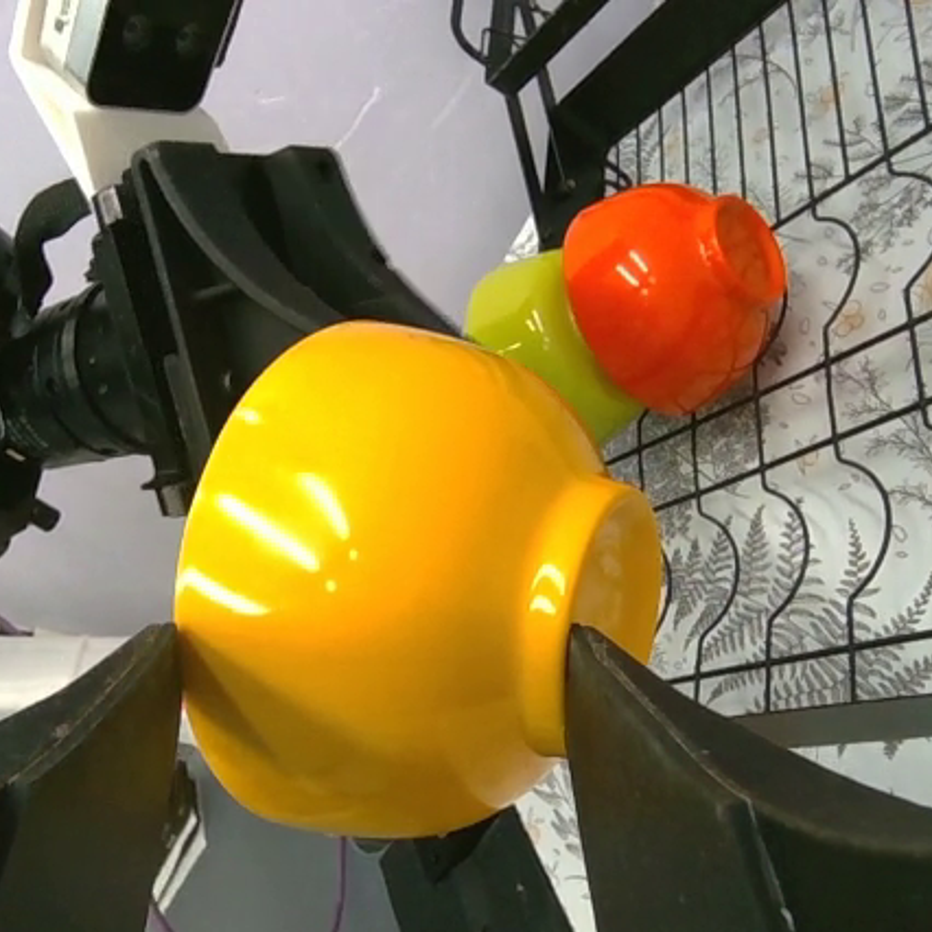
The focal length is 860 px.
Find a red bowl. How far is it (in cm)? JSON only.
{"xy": [674, 268], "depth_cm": 36.5}
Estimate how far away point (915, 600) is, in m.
0.33
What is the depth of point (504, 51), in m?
0.52
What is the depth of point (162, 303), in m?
0.23
